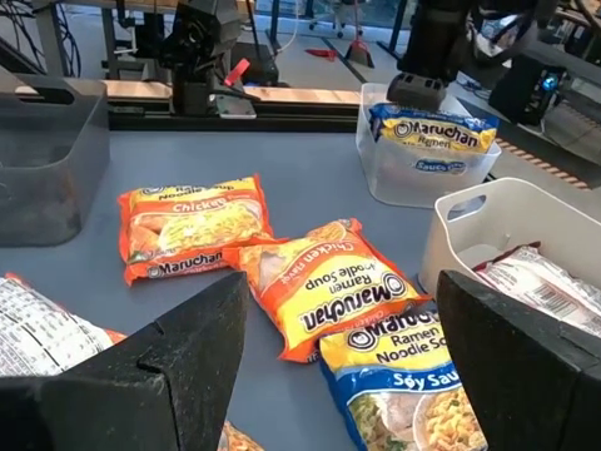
<question>What's the camera depth reading for the grey bin at (4, 150) in cm? A rough figure will do.</question>
<answer>46</answer>
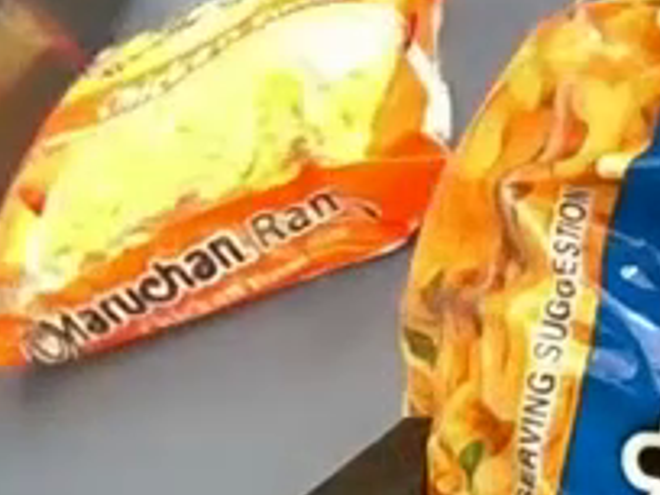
<question>What's the camera depth reading for the blue-yellow packet at (655, 418) in cm? A rough figure will do.</question>
<answer>8</answer>
